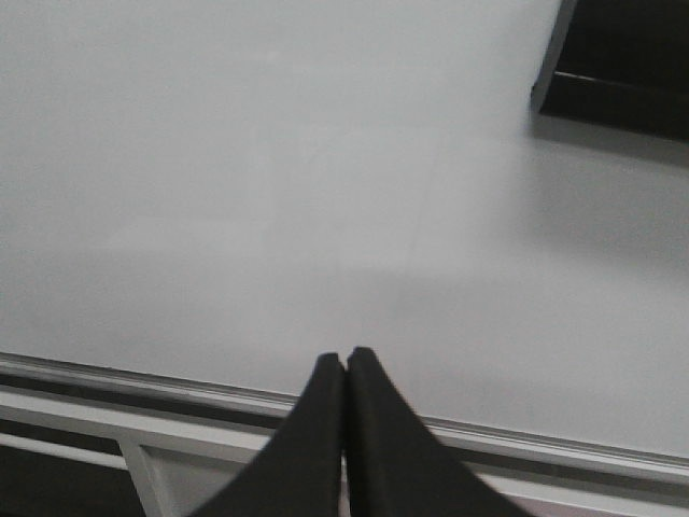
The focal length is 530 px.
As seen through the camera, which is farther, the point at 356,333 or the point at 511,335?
the point at 356,333

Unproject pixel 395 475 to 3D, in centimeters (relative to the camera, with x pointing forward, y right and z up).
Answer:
(6.9, 0.6, -3.0)

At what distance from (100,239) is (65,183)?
0.127ft

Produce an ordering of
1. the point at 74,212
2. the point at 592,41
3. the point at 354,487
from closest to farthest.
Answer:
the point at 354,487 < the point at 592,41 < the point at 74,212

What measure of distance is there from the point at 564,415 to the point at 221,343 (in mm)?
216

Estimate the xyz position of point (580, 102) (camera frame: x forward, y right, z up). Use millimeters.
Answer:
(202, 88, 55)

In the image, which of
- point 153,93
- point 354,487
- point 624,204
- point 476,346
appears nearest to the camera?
point 354,487

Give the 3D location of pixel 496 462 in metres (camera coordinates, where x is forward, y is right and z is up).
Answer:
(0.346, 0.096, -0.140)

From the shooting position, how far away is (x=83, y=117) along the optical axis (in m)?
0.290

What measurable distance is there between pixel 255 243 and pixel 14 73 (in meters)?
0.158

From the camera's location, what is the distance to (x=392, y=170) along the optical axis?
0.856 ft

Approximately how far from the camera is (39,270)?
1.169 ft

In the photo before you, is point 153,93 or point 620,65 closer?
point 620,65

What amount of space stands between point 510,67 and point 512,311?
4.98 inches

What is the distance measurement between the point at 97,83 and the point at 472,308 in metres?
0.232

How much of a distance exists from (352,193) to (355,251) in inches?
1.36

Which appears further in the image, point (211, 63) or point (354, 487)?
point (211, 63)

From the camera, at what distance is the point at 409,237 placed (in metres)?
0.277

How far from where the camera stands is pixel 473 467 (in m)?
0.355

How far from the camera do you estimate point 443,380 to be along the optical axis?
31.8cm

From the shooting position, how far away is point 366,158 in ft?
0.857

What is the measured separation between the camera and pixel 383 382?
0.096 meters

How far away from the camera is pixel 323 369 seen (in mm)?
102
